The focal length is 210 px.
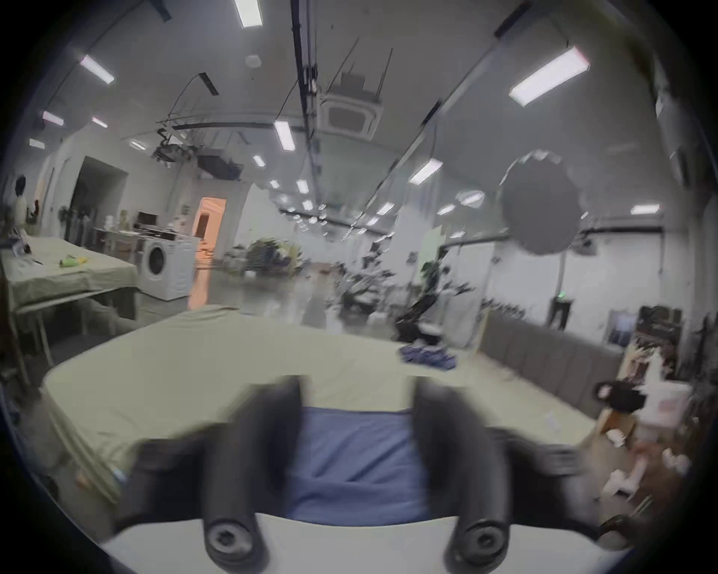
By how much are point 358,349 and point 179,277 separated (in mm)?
2623

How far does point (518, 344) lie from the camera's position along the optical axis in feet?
3.529

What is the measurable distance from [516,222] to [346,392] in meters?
1.768

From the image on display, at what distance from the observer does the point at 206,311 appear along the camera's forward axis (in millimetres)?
1088

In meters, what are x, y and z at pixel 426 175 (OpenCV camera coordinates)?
(1.526, -2.533, 4.221)

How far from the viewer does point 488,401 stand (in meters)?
0.809

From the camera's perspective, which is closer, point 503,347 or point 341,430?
point 341,430

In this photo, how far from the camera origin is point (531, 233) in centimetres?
129.2

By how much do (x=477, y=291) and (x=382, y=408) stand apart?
288.6cm

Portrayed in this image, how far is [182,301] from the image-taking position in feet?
7.939

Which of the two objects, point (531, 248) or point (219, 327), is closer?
point (219, 327)

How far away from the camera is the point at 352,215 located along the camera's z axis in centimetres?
773.7

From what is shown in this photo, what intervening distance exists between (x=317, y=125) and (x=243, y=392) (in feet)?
12.910

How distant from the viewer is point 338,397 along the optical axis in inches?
26.16

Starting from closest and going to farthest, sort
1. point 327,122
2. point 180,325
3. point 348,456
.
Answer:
point 348,456
point 180,325
point 327,122

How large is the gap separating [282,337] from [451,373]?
1003 millimetres

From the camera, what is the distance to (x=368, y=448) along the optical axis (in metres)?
0.435

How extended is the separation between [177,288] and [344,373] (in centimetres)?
274.0

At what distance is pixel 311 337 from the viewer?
126.0 centimetres

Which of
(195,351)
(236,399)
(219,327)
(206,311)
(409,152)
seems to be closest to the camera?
(236,399)

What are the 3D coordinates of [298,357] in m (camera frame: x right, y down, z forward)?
(-0.276, 0.318, 0.911)

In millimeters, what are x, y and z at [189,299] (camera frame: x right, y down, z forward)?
(-2629, 182, 2615)

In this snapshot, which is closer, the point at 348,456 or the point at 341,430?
the point at 348,456
